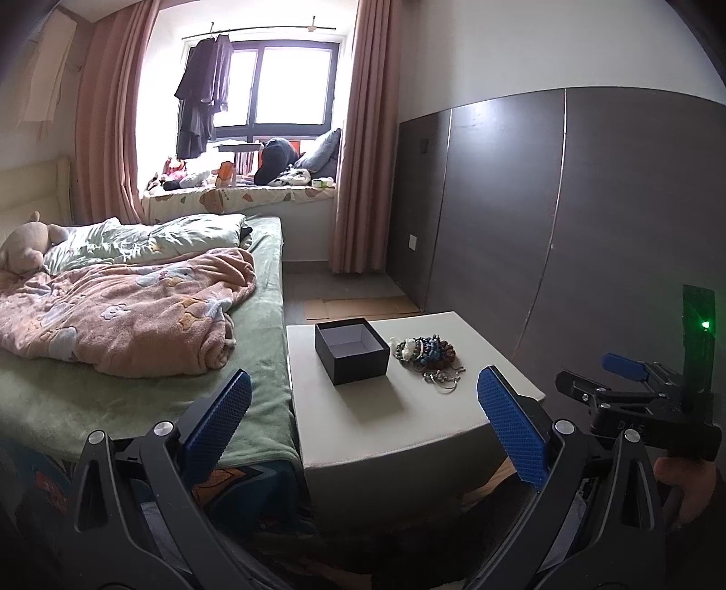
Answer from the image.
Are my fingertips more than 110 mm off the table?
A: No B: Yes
B: Yes

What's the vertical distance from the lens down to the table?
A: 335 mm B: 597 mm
A: 335 mm

